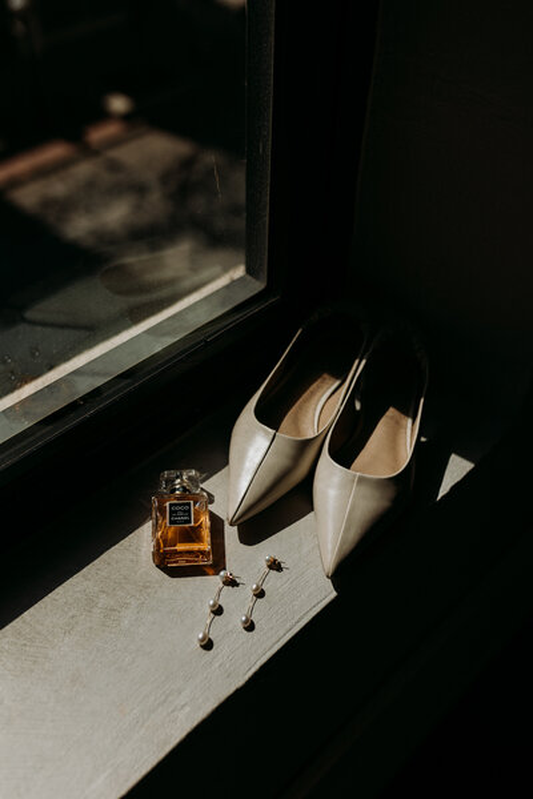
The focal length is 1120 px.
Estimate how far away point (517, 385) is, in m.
0.99
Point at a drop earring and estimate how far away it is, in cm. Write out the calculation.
Position in the image: (215, 606)
Endpoints: (199, 645), (229, 571)
Span in the image = sqrt((229 - 199)^2 + (645 - 571)^2) = 80 px
Physical span ≈ 6.3 cm
Depth = focal length * physical span / span in the image = 1120 * 6.3 / 80 = 88.2 cm
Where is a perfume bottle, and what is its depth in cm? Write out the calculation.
Position in the image: (180, 521)
Endpoints: (179, 470), (181, 565)
Span in the image = sqrt((181 - 179)^2 + (565 - 470)^2) = 95 px
Physical span ≈ 7.7 cm
Depth = focal length * physical span / span in the image = 1120 * 7.7 / 95 = 90.8 cm
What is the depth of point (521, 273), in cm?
93.5
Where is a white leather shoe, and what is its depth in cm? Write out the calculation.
Position in the image: (369, 448)
Endpoints: (329, 575), (409, 336)
Span in the image = sqrt((409 - 329)^2 + (575 - 336)^2) = 252 px
Physical span ≈ 22.2 cm
Depth = focal length * physical span / span in the image = 1120 * 22.2 / 252 = 98.7 cm
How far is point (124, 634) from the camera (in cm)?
87.4
